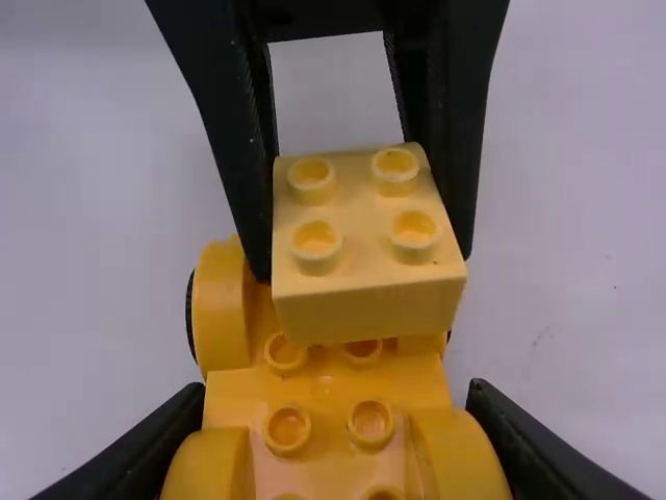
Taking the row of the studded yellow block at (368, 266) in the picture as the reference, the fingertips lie below it.
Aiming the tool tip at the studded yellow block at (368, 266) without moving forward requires 0.5 cm right and 4.0 cm up.
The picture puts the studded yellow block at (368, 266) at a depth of 7.1 cm.
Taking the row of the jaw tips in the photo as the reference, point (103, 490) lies below it.
